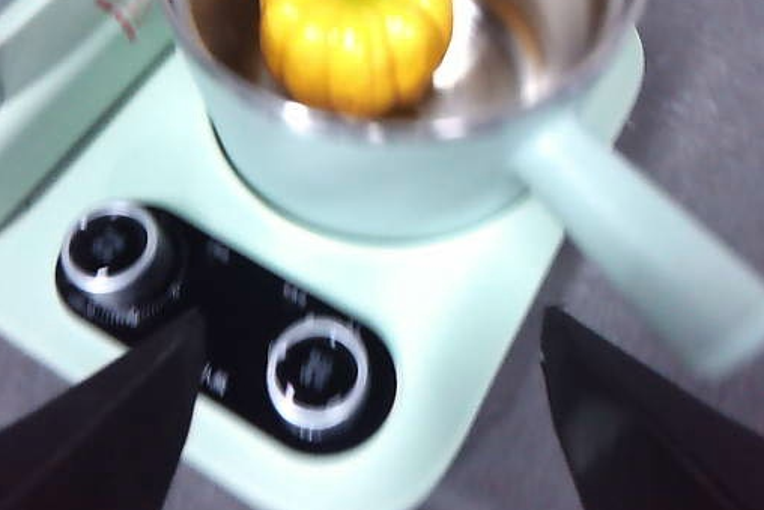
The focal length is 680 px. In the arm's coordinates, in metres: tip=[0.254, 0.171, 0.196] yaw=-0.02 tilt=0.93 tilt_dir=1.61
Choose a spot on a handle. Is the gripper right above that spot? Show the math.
Handle: pixel (686, 283)
Where the gripper would land: (394, 451)
Gap right in the image ≈ 0.080 m
Gap up in the image ≈ 0.032 m
Image right, in the arm's axes = (cos(yaw), sin(yaw)) = (cos(-0.02), sin(-0.02)) = (1.000, -0.020)
Image up, in the arm's axes = (-sin(yaw), cos(yaw)) = (0.020, 1.000)
Move = gap right * image right + gap up * image up = 0.080 * (1.000, -0.020) + 0.032 * (0.020, 1.000) = (0.081, 0.030) m
New position = tip + move = (0.254, 0.171) + (0.081, 0.030) = (0.335, 0.201) m
Distance to move = sqrt(0.081^2 + 0.030^2) = 0.086 m
Lined up (within 0.02 m)? 0.086 >= 0.02, so no
